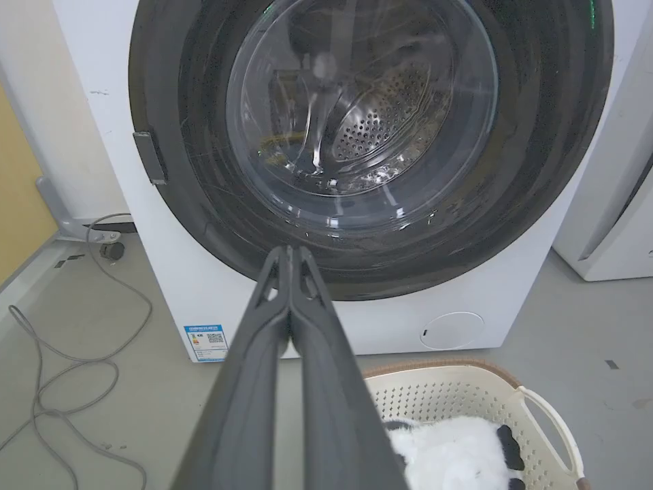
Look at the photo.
The door at (545,136) lies at a distance from the point at (316,87) of about 25.8 centimeters.
In the real scene, the point at (360,248) and the point at (343,219) are separated by 5.5 centimeters, point to point.
The door at (545,136) has a depth from the camera of 36.6 centimeters.
Checking the point at (347,252) against the point at (115,150), the farther from the camera turns out to be the point at (347,252).
The point at (28,203) is at a depth of 83.8 centimeters.
